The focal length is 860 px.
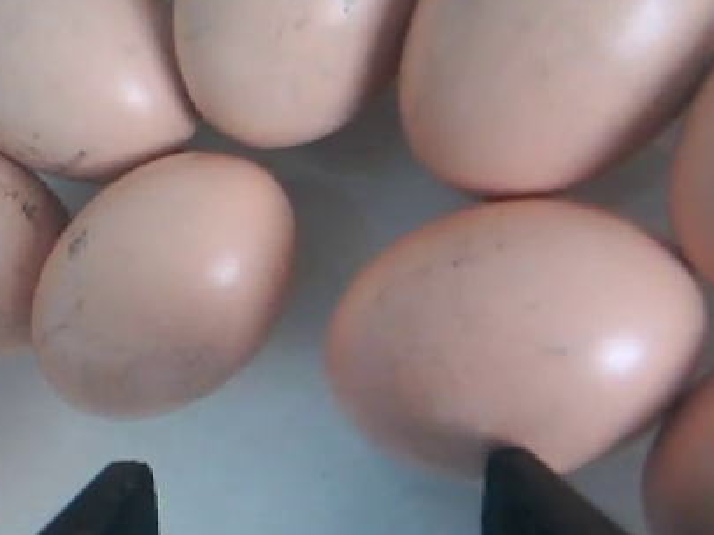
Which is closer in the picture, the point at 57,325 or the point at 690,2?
the point at 690,2

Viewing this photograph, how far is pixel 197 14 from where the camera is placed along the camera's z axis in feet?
0.472

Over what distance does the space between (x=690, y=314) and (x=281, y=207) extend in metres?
0.069

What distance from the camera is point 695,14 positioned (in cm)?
11.6

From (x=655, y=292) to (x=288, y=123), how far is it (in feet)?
0.205

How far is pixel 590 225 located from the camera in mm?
125

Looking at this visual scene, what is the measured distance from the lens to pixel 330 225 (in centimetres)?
18.3

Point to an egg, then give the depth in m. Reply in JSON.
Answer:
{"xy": [514, 330], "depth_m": 0.119}

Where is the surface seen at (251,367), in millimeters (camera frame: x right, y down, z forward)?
(-23, 22, 188)

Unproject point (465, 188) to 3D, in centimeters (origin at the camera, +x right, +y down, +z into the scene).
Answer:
(1.7, -1.2, 13.6)

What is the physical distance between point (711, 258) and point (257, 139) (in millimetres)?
74

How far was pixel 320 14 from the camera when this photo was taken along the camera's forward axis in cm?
13.5

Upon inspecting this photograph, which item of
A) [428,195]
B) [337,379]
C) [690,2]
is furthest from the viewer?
[428,195]

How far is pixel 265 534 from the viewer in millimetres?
187

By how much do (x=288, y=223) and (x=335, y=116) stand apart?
0.023m

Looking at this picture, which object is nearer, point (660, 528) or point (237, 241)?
point (660, 528)

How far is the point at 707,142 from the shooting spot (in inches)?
4.63

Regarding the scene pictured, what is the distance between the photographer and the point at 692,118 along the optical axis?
0.402 feet
